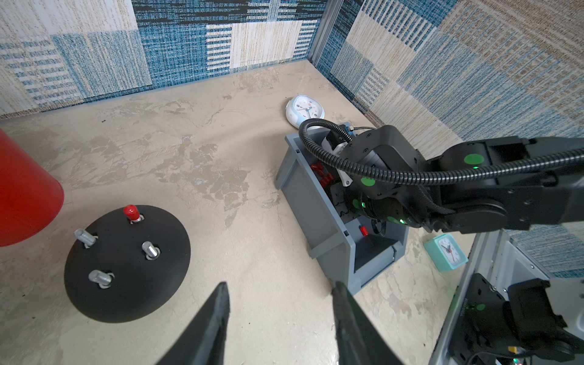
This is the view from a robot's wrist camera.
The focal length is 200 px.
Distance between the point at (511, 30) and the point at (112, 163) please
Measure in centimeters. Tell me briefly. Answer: About 80.2cm apart.
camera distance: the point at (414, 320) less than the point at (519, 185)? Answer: Nope
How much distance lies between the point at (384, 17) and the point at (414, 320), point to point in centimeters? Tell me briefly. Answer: 68.8cm or so.
